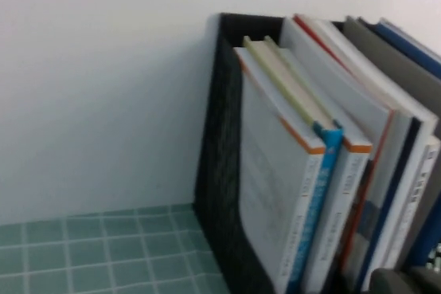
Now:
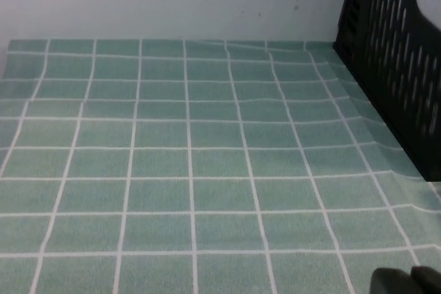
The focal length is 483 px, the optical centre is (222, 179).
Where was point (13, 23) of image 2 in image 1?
out of view
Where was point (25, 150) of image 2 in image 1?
out of view
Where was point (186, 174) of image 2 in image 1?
out of view
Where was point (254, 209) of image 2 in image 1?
out of view
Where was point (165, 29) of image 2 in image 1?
[47, 215]
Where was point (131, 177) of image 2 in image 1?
out of view
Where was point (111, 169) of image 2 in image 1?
out of view
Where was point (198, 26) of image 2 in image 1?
[76, 209]
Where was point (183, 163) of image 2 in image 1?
out of view
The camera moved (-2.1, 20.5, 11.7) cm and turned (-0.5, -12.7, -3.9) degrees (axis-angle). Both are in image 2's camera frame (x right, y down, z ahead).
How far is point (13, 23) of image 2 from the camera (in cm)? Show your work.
In image 1: out of view, so can't triangulate
Depth by eye ≈ 54.3 cm
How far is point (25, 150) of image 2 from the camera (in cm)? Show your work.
In image 1: out of view, so can't triangulate
Depth by eye ≈ 41.3 cm
